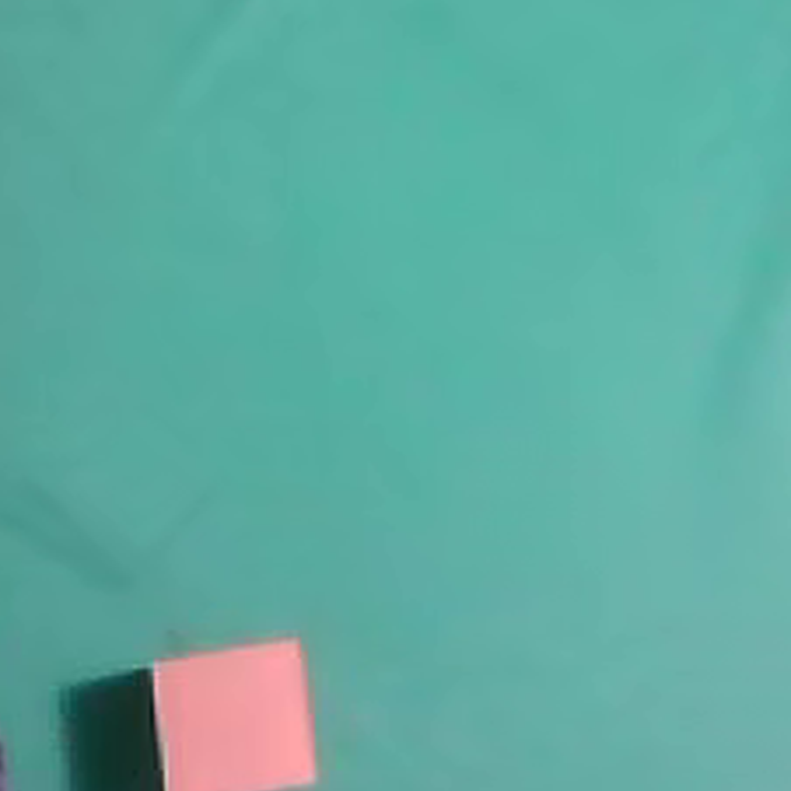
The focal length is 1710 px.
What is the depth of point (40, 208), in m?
0.396
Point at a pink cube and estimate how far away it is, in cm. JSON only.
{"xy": [232, 705], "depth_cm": 34.9}
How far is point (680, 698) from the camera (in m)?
0.394
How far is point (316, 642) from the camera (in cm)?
38.3
